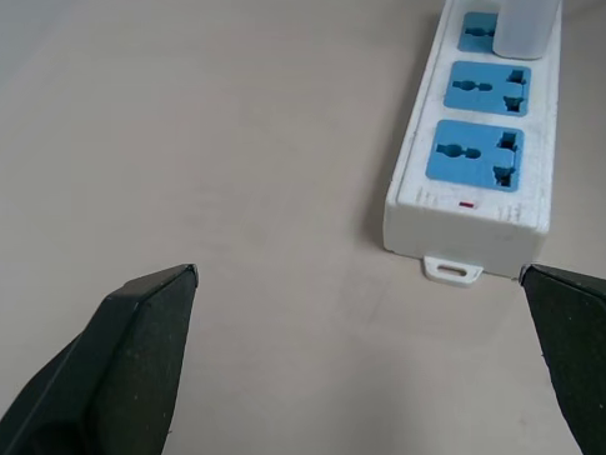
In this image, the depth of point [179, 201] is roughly 21.8 cm.
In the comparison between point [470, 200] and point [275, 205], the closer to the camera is point [470, 200].
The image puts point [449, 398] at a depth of 15.3 cm.
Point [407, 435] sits 14.7 cm from the camera.
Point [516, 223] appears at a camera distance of 16.3 cm.
